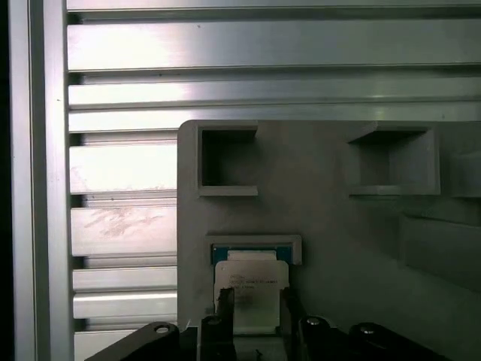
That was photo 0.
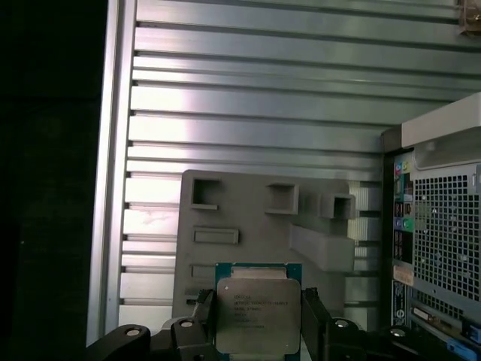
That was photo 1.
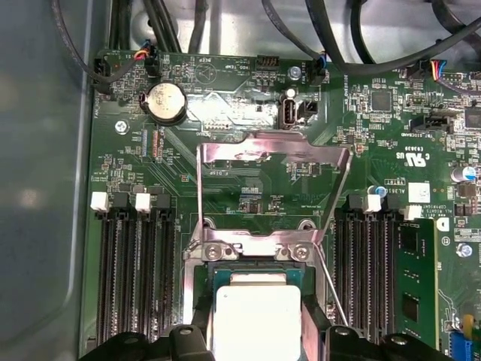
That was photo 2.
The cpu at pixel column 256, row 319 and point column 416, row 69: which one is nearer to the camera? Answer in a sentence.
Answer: Comparing the cpu at pixel column 256, row 319 and point column 416, row 69, the smaller distance from the camera belongs to the cpu at pixel column 256, row 319.
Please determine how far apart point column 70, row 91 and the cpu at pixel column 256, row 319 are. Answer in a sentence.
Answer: Taking depth into account, point column 70, row 91 and the cpu at pixel column 256, row 319 are 0.141 m apart.
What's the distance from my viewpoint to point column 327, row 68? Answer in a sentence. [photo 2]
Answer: The depth at point column 327, row 68 is 0.173 m.
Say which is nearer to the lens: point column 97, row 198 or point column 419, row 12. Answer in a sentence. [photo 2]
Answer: In the depth comparison of point column 97, row 198 and point column 419, row 12, the closer one is point column 97, row 198.
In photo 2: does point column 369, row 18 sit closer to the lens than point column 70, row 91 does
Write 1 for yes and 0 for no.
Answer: 0
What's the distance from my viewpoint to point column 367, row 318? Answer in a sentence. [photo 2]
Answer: Point column 367, row 318 appears at a camera distance of 0.161 m.
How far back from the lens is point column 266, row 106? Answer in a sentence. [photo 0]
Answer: The distance from the camera to point column 266, row 106 is 0.196 m.
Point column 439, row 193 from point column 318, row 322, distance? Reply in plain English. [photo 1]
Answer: Straight-line distance, point column 439, row 193 to point column 318, row 322: 0.257 m.
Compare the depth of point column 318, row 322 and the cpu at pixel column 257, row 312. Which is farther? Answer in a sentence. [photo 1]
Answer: Of point column 318, row 322 and the cpu at pixel column 257, row 312, the camera is farther from the cpu at pixel column 257, row 312.
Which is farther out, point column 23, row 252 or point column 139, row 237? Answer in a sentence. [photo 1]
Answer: Seen from the camera, of point column 23, row 252 and point column 139, row 237 the further one is point column 23, row 252.
